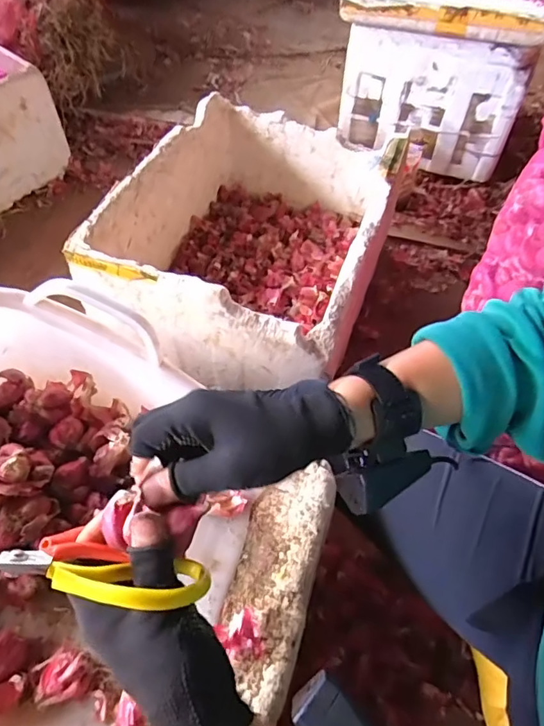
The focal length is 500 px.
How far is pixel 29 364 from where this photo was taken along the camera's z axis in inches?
21.46

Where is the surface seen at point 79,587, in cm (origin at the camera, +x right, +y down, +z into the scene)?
(-10.7, 12.4, 26.3)

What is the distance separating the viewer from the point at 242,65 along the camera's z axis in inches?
64.29

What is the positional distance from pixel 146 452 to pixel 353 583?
0.518 m

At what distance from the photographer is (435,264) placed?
3.851 feet

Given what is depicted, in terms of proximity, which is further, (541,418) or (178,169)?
(178,169)

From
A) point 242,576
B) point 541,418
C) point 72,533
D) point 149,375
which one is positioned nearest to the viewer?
point 72,533

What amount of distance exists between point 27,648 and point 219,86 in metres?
1.618

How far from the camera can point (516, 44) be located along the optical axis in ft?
3.500

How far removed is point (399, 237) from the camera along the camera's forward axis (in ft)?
4.048

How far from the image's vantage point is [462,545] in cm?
51.8

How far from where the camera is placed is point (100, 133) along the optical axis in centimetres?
140.4

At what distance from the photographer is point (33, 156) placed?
1.229 metres

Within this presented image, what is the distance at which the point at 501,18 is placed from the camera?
1.039 m

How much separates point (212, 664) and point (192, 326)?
0.538 meters

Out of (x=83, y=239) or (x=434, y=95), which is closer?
(x=83, y=239)

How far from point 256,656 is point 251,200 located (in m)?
1.028

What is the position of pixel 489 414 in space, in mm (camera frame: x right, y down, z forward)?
(153, 38, 360)

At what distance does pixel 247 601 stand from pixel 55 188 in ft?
3.963

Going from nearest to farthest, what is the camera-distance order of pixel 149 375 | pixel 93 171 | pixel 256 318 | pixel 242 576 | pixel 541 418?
1. pixel 541 418
2. pixel 242 576
3. pixel 149 375
4. pixel 256 318
5. pixel 93 171

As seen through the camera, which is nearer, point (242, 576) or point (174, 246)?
point (242, 576)

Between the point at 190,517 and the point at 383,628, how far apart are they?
0.491 metres

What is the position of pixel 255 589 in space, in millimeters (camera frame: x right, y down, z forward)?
(-17, 213, 457)
